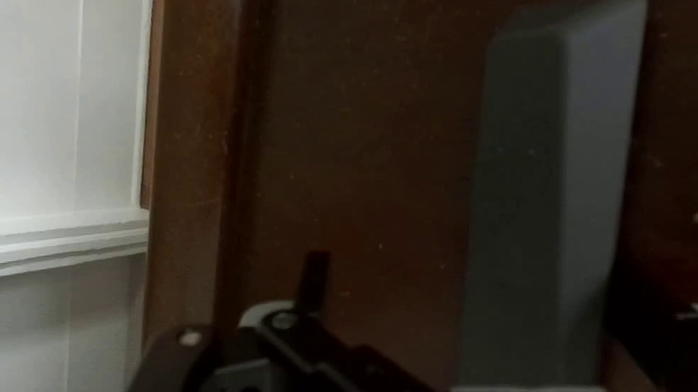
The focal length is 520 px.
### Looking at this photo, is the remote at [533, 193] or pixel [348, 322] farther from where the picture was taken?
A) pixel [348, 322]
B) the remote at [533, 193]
A) pixel [348, 322]

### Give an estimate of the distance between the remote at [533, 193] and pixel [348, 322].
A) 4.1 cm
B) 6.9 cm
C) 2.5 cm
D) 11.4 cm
D) 11.4 cm

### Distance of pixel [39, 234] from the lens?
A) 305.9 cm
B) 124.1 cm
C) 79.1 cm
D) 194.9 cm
B) 124.1 cm

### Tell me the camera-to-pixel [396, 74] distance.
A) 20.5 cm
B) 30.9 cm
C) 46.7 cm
A) 20.5 cm

